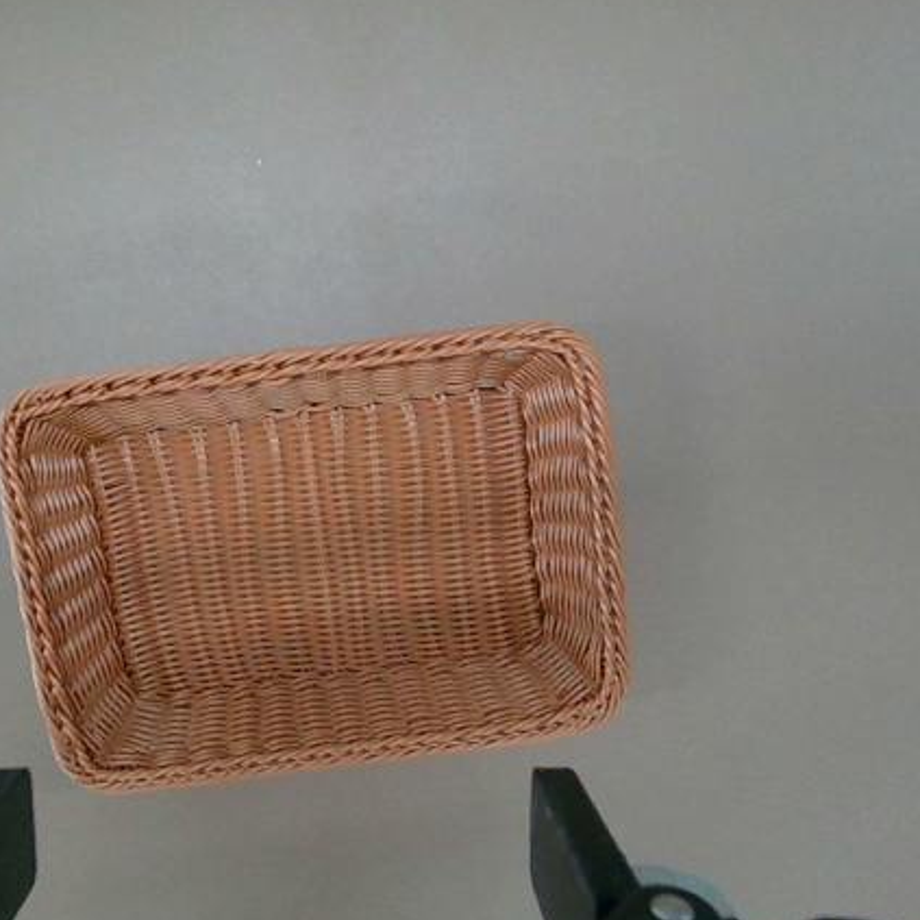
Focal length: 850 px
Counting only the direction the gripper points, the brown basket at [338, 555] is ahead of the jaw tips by thirty-seven centimetres.
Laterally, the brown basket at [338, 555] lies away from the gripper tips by one centimetre to the right.
